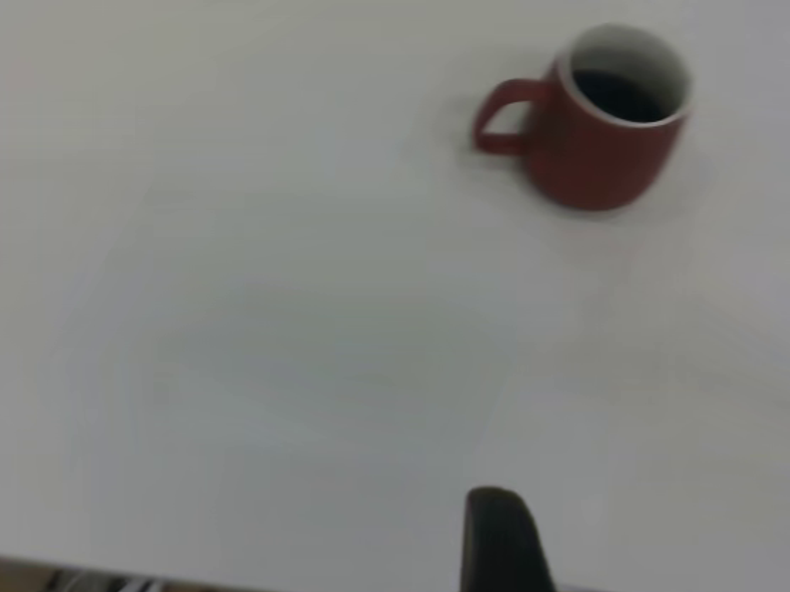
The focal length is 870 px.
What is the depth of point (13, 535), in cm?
46.9
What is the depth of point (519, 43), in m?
0.632
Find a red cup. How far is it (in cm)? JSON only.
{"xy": [601, 127], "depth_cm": 49.6}
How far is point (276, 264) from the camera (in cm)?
54.5
